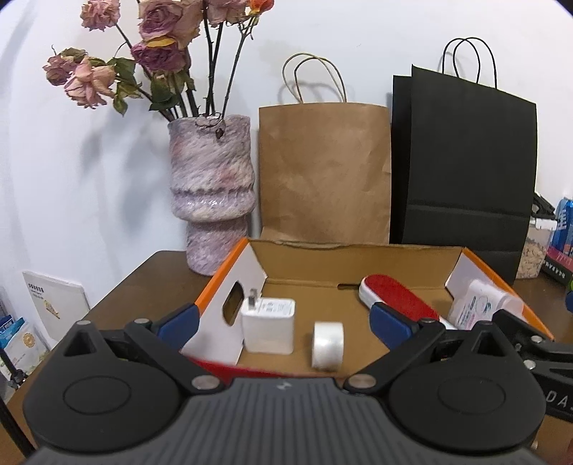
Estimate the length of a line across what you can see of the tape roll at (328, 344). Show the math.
True size ≈ 2.9 cm
Opposite edges: (311, 346), (344, 347)
Size in the image = √((344 - 311)² + (347 - 346)²) = 33 px
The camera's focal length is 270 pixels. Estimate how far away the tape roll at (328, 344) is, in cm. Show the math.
Distance from the camera = focal length · true size / size in the image = 270 · 2.9 / 33 = 23.7 cm
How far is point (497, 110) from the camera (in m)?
0.272
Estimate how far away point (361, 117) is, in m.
0.350
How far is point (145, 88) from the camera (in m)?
0.325
